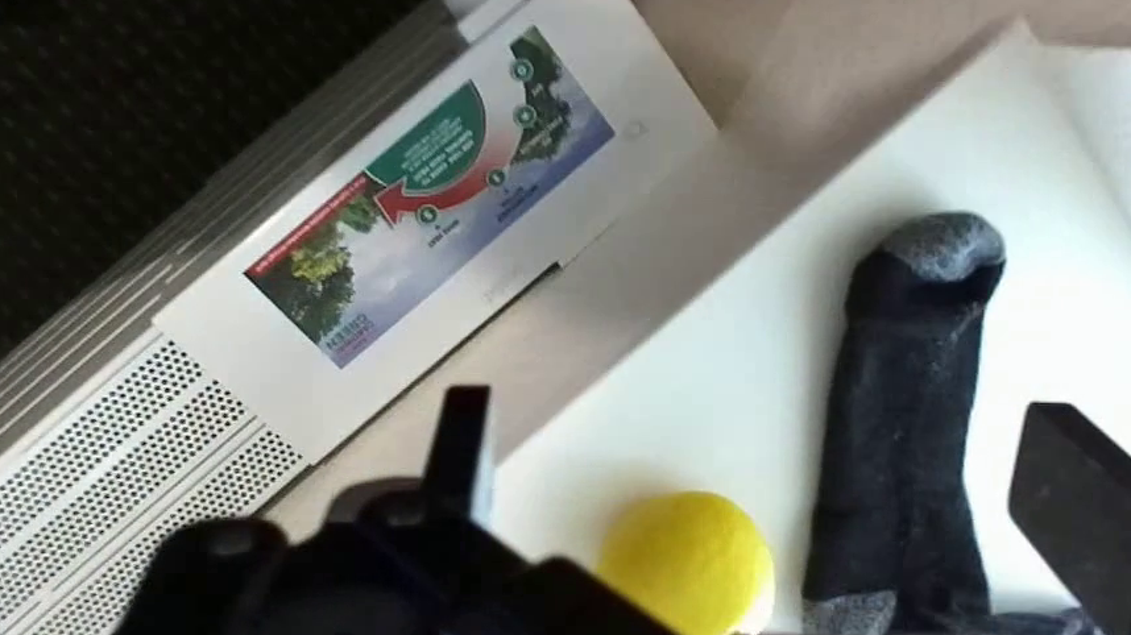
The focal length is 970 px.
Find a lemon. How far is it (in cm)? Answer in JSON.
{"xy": [690, 564], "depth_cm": 37.3}
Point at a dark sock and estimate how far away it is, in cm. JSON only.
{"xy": [903, 414], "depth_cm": 42.0}
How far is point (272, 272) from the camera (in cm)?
51.5
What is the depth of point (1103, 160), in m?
0.41
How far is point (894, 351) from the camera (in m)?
0.41
